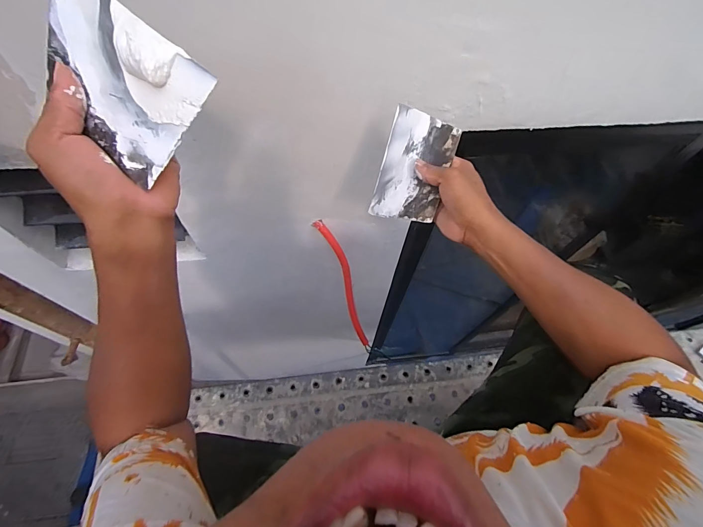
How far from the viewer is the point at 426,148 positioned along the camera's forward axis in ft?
1.45

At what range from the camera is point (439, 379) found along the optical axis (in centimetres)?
80.7

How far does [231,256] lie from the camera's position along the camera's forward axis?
3.186ft

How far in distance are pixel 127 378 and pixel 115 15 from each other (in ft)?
0.92

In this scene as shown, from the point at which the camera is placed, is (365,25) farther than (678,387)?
Yes

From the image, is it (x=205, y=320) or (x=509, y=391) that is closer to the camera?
(x=509, y=391)

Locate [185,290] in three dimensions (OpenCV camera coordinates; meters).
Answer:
(-0.506, 0.083, 1.062)

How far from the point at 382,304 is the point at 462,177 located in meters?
1.04

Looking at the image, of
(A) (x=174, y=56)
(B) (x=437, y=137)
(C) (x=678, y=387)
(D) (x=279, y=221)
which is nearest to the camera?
(A) (x=174, y=56)

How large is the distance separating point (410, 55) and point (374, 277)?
718 mm

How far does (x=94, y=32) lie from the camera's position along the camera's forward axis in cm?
23.4

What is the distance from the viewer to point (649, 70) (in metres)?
0.60

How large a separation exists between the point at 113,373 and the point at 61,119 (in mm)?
208

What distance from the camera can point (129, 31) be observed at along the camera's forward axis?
0.700 feet

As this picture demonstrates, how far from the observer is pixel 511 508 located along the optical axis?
0.616ft

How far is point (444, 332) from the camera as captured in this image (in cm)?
263.5

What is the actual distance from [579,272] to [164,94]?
16.04 inches

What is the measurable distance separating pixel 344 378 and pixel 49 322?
55.4 cm

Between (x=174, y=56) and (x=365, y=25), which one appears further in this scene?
(x=365, y=25)

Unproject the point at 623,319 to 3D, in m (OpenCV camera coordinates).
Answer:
(0.277, 0.057, 0.353)

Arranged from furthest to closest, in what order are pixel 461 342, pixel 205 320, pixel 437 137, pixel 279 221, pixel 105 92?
pixel 461 342, pixel 205 320, pixel 279 221, pixel 437 137, pixel 105 92

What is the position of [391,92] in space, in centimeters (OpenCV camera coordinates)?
(6.7, -28.3, 57.5)

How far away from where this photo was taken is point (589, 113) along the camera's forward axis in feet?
2.08
